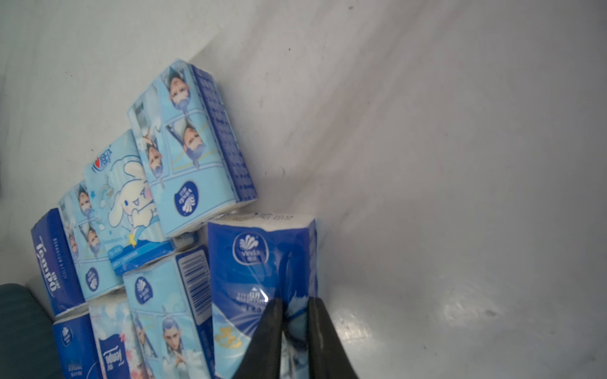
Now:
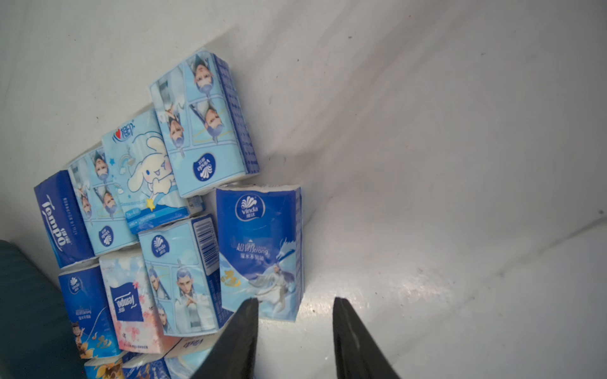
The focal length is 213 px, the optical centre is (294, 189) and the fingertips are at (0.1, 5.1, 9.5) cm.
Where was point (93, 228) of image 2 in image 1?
[81, 270]
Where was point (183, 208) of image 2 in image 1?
[167, 243]
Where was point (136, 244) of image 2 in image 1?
[121, 288]
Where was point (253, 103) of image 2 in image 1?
[241, 110]
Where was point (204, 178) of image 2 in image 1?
[186, 212]
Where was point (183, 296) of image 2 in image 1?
[171, 354]
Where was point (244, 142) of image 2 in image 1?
[233, 163]
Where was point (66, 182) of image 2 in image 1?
[57, 220]
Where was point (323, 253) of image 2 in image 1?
[342, 291]
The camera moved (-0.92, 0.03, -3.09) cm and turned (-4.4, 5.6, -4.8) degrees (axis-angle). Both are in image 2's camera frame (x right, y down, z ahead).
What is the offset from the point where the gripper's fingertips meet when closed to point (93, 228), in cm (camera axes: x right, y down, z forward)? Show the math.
In image 1: (81, 270)
Lens distortion: small
Corrected for the turn = (81, 270) rotated by (4.4, -5.6, 4.8) degrees = (35, 239)
Shift in x = 35 - 93 = -58 px
Pixels from centre = 35 - 294 = -259 px
Depth = (focal length * move right - pixels from centre * move ahead) / shift = (213 * (-0.92) - (-259) * (-3.09)) / (-58) = (-195.96 - 800.31) / (-58) = -996.27 / (-58) = 17.2 cm
Right of the camera ≈ -16.3 cm
Down from the camera ≈ 3.0 cm
From the fingertips = (right, down, depth) - fingertips = (-16.3, 3.0, 17.2) - (0.1, 5.1, 9.5) = (-16.4, -2.1, 7.7) cm
Between the fingers? no
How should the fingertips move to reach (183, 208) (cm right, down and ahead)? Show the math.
In image 1: (167, 243)
Lens distortion: small
Corrected for the turn = (167, 243) rotated by (4.4, -5.6, 4.8) degrees = (135, 217)
Shift in x = 135 - 183 = -48 px
Pixels from centre = 135 - 294 = -159 px
Depth = (focal length * move right - pixels from centre * move ahead) / shift = (213 * (-0.92) - (-159) * (-3.09)) / (-48) = (-195.96 - 491.31) / (-48) = -687.27 / (-48) = 14.3 cm
Right of the camera = (x - centre x) * depth / focal length = (183 - 294) * 14.3 / 213 = -7.5 cm
Down from the camera = (y - centre y) * depth / focal length = (208 - 189) * 14.3 / 213 = 1.3 cm
From the fingertips = (right, down, depth) - fingertips = (-7.5, 1.3, 14.3) - (0.1, 5.1, 9.5) = (-7.6, -3.8, 4.8) cm
Between the fingers? no
